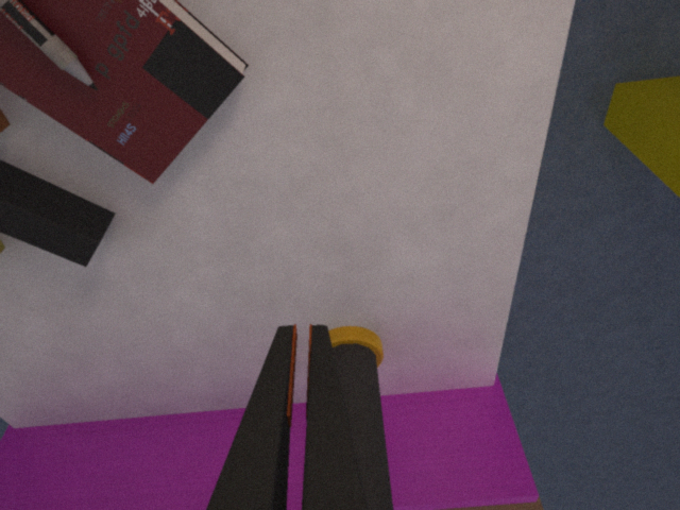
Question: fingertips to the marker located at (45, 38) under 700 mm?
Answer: Yes

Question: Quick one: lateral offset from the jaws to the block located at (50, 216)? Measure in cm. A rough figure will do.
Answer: left 24

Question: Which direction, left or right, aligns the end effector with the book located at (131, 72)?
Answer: left

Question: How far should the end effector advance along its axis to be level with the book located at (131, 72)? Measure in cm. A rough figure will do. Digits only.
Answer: 25

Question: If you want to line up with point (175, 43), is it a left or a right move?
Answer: left

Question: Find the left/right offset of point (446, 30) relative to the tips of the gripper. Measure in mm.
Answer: right 98

